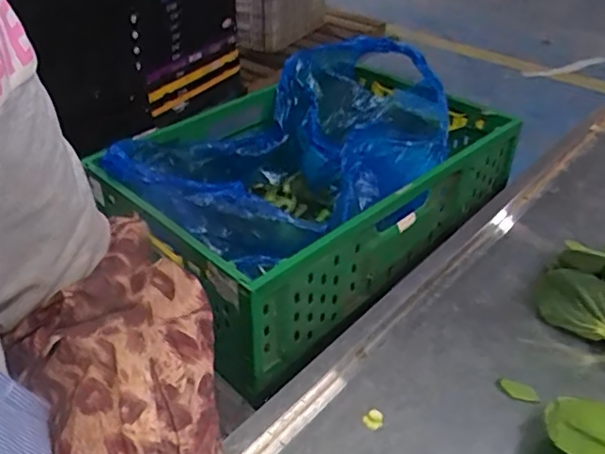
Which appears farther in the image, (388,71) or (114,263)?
(388,71)

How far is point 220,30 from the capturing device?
224.5 centimetres

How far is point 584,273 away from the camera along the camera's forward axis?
1.785ft

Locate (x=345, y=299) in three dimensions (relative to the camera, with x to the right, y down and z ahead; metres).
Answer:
(0.057, 0.098, 0.796)

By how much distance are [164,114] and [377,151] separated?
1692 mm

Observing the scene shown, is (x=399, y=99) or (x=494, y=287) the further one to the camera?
(x=399, y=99)

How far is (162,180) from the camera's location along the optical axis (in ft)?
2.591

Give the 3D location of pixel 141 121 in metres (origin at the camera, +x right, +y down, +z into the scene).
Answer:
(-0.395, -0.258, 1.391)

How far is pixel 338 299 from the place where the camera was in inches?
30.72

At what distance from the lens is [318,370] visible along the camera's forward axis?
0.499 meters

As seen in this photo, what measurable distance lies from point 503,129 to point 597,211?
24.1 centimetres

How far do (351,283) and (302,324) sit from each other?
0.105m

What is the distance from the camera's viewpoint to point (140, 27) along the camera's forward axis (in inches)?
50.09

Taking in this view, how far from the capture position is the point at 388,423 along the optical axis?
0.476m

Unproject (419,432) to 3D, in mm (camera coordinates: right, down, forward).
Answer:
(93, 164, 472)

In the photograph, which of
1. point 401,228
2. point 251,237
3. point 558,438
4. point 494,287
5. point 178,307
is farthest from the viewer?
point 401,228

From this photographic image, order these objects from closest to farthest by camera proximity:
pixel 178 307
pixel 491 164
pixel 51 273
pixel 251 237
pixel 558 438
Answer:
pixel 51 273
pixel 178 307
pixel 558 438
pixel 251 237
pixel 491 164

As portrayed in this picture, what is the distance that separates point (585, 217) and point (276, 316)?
0.388 meters

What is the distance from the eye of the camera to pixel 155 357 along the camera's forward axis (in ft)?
0.940

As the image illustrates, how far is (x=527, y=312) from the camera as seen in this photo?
585 mm

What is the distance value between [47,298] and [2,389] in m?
0.083

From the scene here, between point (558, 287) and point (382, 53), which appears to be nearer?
point (558, 287)

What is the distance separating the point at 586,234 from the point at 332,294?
0.994 ft
